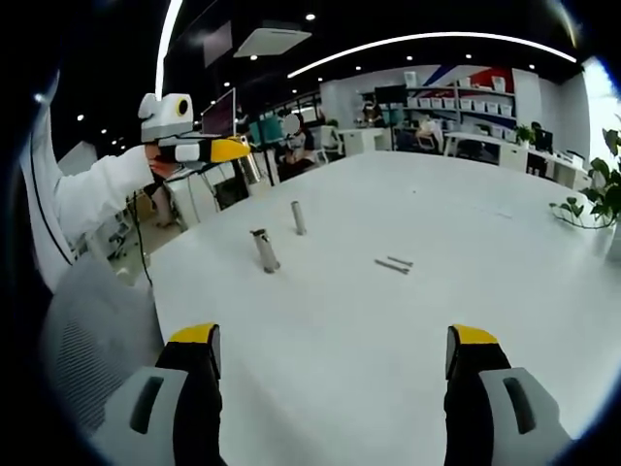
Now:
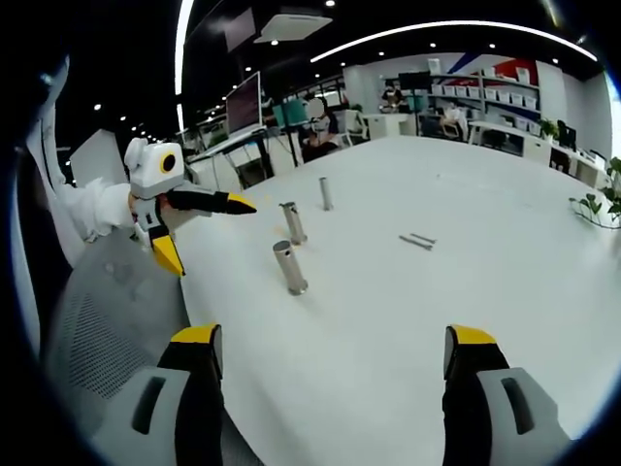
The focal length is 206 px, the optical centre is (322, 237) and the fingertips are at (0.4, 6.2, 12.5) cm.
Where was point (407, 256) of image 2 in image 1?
[384, 280]
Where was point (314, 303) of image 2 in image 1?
[294, 327]
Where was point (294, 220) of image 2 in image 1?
[265, 249]
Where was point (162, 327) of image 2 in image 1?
[137, 348]
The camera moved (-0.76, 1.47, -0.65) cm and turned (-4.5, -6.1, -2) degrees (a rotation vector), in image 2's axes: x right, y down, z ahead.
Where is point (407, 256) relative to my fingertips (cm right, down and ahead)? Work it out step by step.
Match in image 1: (384, 280)
Lens distortion: too large to triangulate
Depth by eye ≈ 25.0 cm
Right of the camera ≈ 11.0 cm
Down from the camera ≈ 2.4 cm
From the fingertips = (right, down, depth) − fingertips = (11.0, 2.4, 25.0) − (0.4, 6.2, 12.5) = (10.6, -3.8, 12.5) cm
Would the fingertips close on that exact spot? no
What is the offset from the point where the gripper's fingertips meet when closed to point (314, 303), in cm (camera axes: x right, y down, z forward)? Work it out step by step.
Match in image 1: (294, 327)
Lens distortion: too large to triangulate
Depth by eye ≈ 22.0 cm
Right of the camera ≈ -0.9 cm
Down from the camera ≈ 7.3 cm
From the fingertips = (right, down, depth) − fingertips = (-0.9, 7.3, 22.0) − (0.4, 6.2, 12.5) = (-1.3, 1.1, 9.5) cm
Would the fingertips close on that exact spot? no
